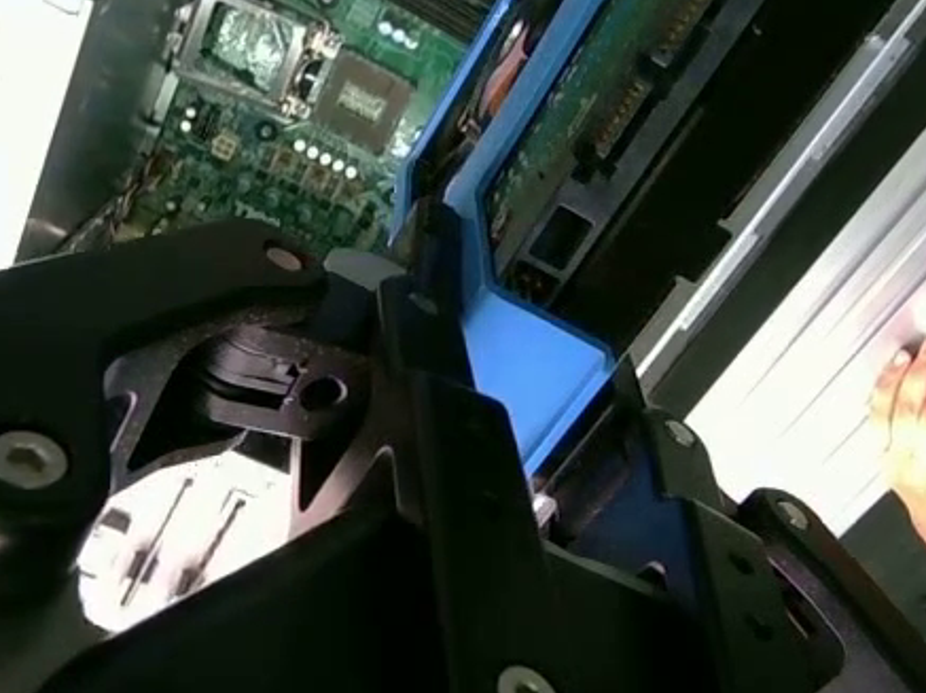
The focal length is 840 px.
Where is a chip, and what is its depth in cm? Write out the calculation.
Position in the image: (361, 104)
Opposite edges: (325, 84), (398, 121)
Span in the image = √((398 - 325)² + (121 - 84)²) = 82 px
Physical span ≈ 4.1 cm
Distance from the camera = focal length × physical span / span in the image = 840 × 4.1 / 82 = 42.0 cm
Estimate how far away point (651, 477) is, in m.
0.116
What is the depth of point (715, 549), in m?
0.097
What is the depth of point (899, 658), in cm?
10.0
